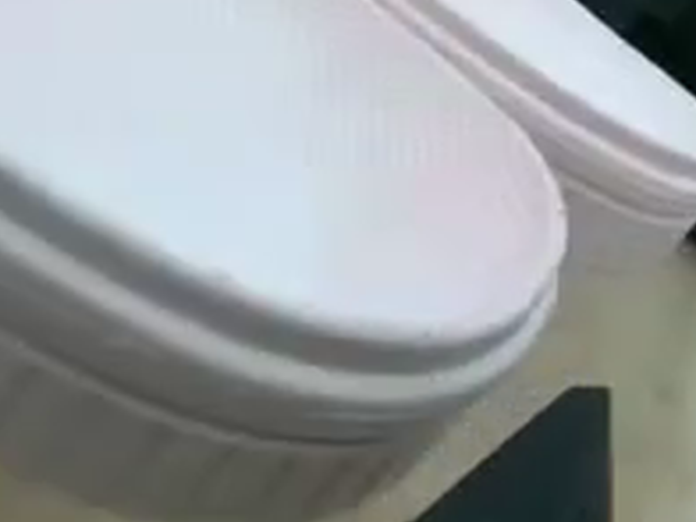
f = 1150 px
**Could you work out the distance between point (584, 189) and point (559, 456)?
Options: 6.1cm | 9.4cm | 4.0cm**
9.4cm

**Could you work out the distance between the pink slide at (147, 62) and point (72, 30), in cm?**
0.7cm.

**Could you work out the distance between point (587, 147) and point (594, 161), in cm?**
0.3cm.

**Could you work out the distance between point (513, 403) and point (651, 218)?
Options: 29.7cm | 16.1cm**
29.7cm

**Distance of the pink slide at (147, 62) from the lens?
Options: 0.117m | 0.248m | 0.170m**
0.117m

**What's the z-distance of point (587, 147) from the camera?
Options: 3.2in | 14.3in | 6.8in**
6.8in

